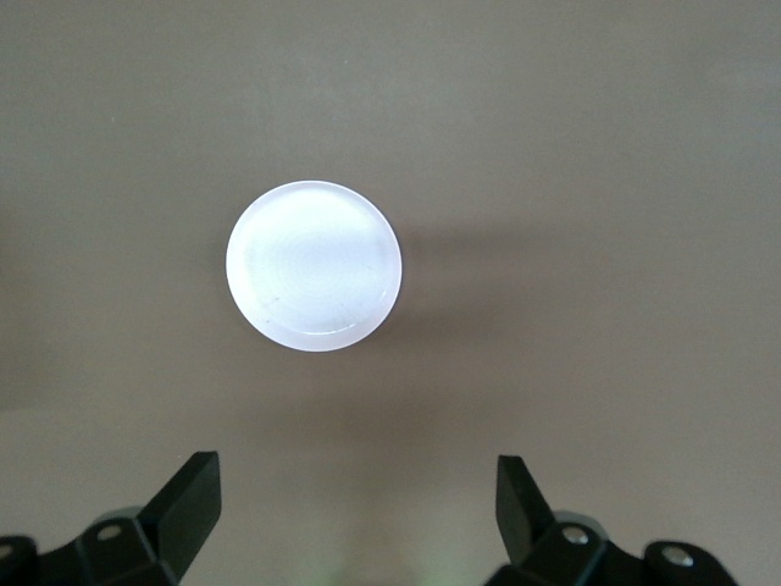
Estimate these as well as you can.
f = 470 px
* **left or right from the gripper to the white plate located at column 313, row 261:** left
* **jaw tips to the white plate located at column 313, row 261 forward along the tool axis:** 36 cm
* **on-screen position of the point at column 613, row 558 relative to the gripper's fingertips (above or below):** below
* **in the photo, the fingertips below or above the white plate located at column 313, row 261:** below
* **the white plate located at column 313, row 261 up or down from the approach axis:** up
